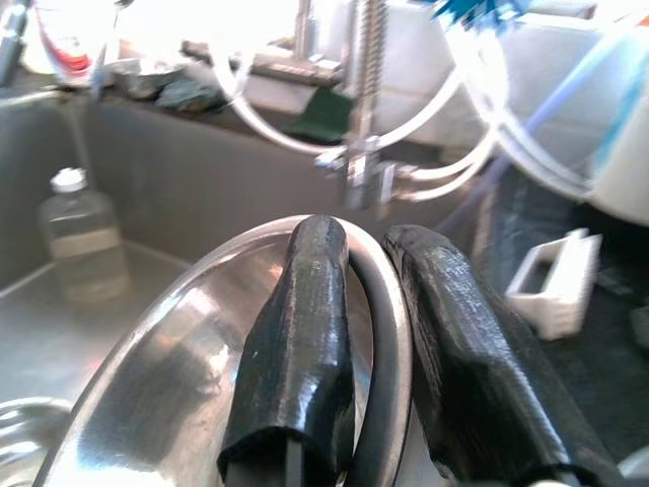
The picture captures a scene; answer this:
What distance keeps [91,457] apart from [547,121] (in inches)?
14.94

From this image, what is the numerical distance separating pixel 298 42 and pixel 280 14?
0.063 meters

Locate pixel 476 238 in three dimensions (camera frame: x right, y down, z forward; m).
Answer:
(0.108, 0.004, 0.285)

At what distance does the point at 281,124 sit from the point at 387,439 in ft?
1.332

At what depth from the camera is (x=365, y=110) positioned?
0.872ft

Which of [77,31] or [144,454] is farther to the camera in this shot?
[77,31]

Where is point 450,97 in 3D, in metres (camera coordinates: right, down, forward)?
(0.117, -0.123, 0.370)

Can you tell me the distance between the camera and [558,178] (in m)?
0.316

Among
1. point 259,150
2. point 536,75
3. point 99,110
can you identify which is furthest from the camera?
point 99,110

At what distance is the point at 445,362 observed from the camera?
0.062 metres

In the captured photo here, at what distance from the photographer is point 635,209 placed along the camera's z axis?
0.253 meters

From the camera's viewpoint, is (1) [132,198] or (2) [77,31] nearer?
(2) [77,31]

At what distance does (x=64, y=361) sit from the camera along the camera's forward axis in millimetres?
439

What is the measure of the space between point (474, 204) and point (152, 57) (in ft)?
1.366

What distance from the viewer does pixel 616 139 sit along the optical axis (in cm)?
26.0

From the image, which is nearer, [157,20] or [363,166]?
[363,166]

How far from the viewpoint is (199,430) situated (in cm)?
14.3

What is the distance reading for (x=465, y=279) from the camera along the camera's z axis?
7.0 cm

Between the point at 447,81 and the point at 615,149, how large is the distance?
0.153m

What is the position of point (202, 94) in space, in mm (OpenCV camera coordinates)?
(-134, -155, 459)

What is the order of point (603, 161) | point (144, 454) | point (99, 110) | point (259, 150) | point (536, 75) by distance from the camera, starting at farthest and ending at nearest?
point (99, 110), point (259, 150), point (536, 75), point (603, 161), point (144, 454)

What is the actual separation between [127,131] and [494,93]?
0.420 meters

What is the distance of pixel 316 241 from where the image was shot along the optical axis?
86 mm
